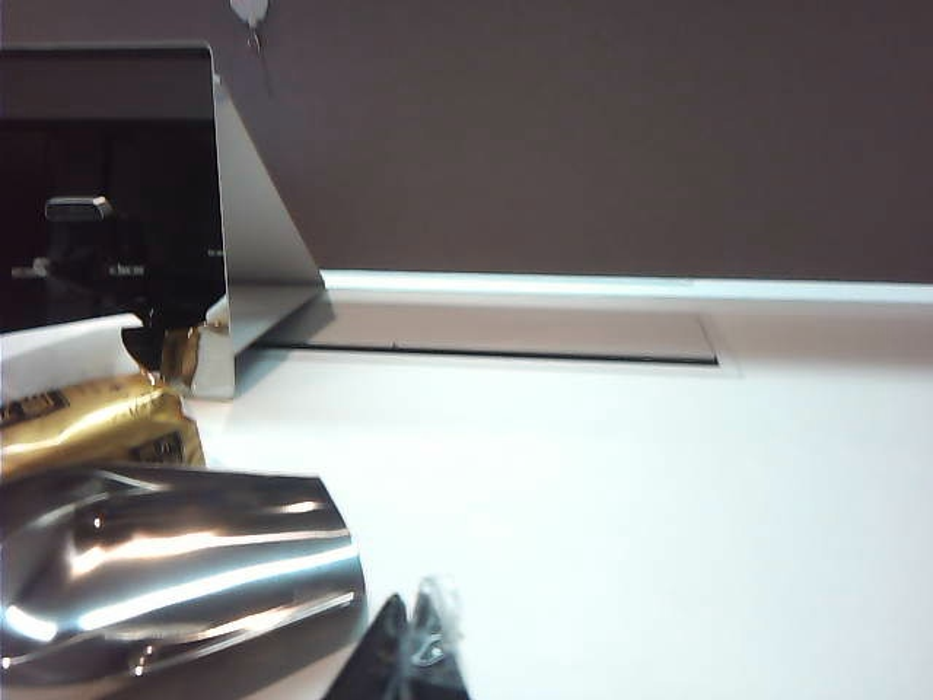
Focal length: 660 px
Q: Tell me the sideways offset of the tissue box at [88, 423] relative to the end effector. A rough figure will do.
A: Left by 186 millimetres
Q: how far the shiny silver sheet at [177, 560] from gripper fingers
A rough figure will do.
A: 223 millimetres
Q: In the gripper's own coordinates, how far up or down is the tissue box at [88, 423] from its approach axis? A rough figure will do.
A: Down by 122 millimetres
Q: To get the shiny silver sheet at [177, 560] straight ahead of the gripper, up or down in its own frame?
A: Down
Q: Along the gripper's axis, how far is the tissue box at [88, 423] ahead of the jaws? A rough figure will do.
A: 195 millimetres
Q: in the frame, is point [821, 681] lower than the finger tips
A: Yes
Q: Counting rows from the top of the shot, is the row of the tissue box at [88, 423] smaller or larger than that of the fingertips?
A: Smaller
